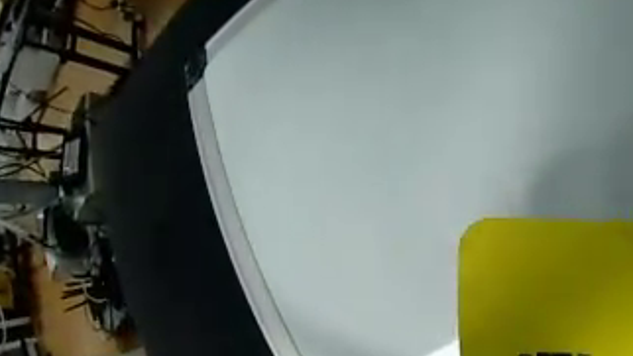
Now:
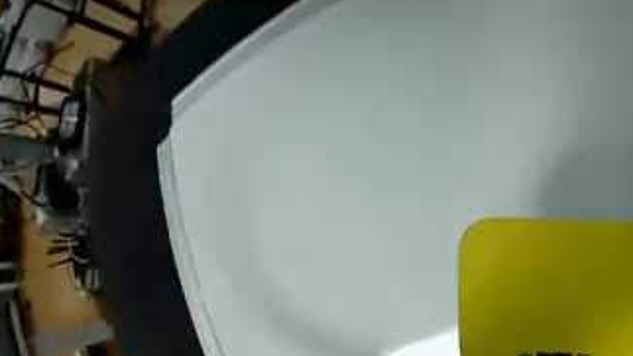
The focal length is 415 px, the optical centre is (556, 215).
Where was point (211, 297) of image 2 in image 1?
[258, 234]
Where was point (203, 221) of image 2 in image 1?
[248, 149]
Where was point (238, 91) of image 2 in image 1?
[289, 11]
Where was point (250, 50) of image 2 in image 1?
out of view
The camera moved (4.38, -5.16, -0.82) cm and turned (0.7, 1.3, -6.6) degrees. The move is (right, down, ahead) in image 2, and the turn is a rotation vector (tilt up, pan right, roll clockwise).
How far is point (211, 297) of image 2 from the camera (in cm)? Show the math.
In image 1: (258, 234)
Lens distortion: too large to triangulate
Estimated depth ≈ 16.8 cm
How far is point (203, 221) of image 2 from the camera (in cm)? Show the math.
In image 1: (248, 149)
Lens distortion: too large to triangulate
Estimated depth ≈ 16.8 cm
